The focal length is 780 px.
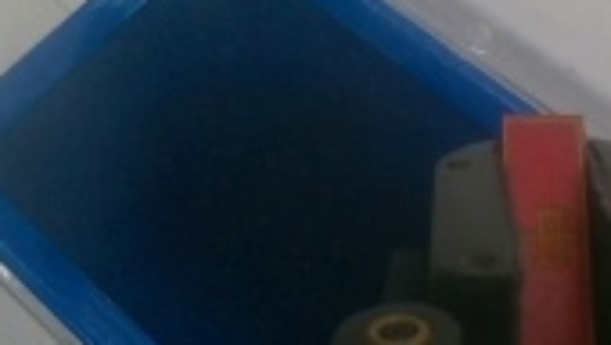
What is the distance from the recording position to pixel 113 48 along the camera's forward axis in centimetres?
16.4

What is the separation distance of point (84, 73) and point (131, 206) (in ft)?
0.100

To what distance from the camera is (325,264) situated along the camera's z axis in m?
0.139

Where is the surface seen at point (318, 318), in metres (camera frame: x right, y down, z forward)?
(0.003, 0.025, 0.136)

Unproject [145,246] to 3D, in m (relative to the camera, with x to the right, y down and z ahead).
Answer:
(-0.027, 0.013, 0.147)

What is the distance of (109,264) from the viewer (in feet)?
0.483

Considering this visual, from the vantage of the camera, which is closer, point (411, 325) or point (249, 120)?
point (411, 325)

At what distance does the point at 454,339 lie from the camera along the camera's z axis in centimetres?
6.9

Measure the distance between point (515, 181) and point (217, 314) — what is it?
0.063 metres

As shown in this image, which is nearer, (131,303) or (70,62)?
(131,303)

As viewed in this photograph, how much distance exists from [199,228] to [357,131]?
3.3 centimetres

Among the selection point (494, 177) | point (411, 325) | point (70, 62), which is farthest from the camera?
point (70, 62)

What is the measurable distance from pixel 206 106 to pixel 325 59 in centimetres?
2.4

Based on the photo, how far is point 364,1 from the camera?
0.153 meters

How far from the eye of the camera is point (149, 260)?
0.146m

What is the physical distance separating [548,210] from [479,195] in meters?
0.010

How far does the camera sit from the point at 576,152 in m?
0.099

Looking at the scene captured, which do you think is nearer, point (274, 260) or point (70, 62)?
point (274, 260)

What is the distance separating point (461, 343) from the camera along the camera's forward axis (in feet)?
0.227

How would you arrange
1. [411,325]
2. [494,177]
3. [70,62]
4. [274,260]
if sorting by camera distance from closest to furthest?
1. [411,325]
2. [494,177]
3. [274,260]
4. [70,62]

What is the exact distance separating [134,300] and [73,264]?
0.044 ft

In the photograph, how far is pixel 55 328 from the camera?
14.7 cm

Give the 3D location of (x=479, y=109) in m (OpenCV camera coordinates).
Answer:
(0.032, -0.012, 0.142)
